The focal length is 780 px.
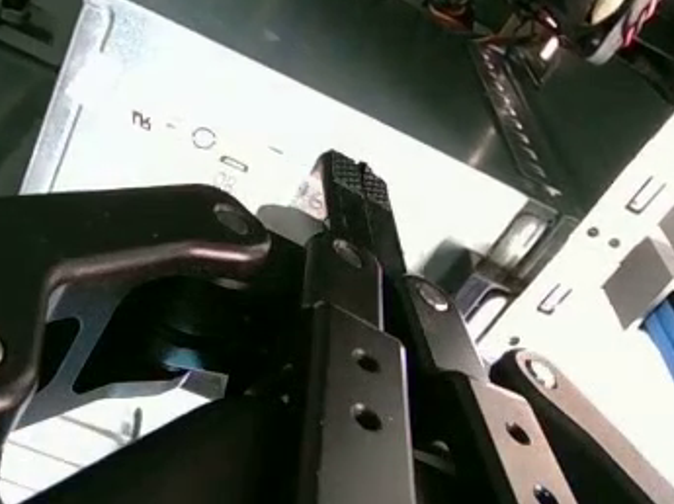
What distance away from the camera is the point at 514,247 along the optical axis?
22.5 cm

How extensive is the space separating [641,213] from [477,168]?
0.04m

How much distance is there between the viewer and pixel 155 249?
9.9 centimetres

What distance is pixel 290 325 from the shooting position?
4.31 inches

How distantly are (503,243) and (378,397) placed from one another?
14.4cm

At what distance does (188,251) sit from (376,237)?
4.6cm

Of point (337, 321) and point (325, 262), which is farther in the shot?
point (325, 262)

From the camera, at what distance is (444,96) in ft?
0.83

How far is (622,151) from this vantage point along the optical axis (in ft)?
0.73

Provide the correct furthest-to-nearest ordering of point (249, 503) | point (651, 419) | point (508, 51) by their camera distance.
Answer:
1. point (651, 419)
2. point (508, 51)
3. point (249, 503)

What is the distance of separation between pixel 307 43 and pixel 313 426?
16.8 centimetres

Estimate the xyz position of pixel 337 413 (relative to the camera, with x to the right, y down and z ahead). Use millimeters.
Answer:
(0, 17, 82)

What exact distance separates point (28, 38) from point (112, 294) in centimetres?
28.8

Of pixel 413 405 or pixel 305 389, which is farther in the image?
pixel 413 405

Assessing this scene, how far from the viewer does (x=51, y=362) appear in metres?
0.09

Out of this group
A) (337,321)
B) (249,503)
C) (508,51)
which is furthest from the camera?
(508,51)

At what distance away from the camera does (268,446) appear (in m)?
0.08

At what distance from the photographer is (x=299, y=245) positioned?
5.14 inches

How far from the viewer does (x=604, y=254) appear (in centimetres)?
21.0

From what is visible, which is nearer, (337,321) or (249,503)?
(249,503)

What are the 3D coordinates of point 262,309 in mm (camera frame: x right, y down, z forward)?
(-11, 9, 116)

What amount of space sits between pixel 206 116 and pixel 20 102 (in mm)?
149

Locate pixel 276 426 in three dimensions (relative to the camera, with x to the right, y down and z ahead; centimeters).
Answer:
(-0.7, 2.0, 8.8)
